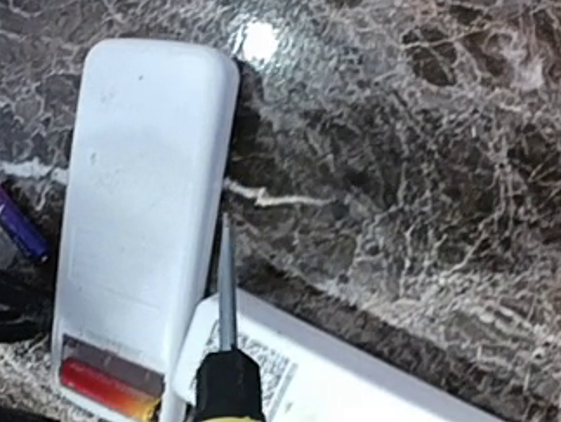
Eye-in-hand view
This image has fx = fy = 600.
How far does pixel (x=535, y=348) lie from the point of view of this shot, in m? Its depth is about 0.159 meters.
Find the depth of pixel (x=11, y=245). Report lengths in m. 0.227 meters from the camera.
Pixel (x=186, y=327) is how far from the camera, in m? That's 0.182 meters.
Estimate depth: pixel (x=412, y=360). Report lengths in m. Estimated at 0.173 meters.
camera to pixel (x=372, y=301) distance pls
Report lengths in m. The camera is 0.176 meters from pixel (x=372, y=301).
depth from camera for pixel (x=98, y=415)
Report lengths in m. Roughly 0.199 meters.
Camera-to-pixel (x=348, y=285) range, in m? It's roughly 0.179 meters from the lens.
